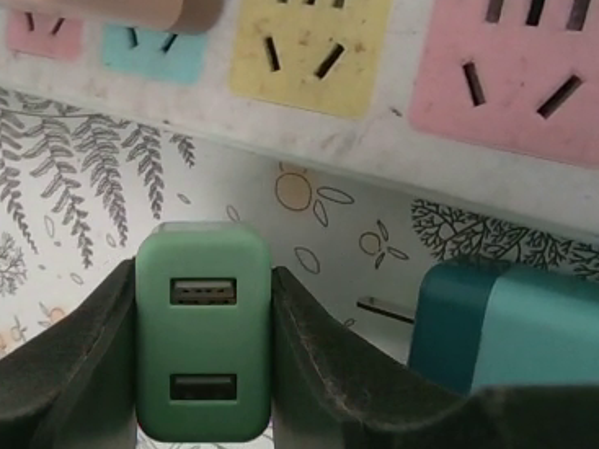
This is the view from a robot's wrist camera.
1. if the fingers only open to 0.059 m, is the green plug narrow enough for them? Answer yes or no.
yes
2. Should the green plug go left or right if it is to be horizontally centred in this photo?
right
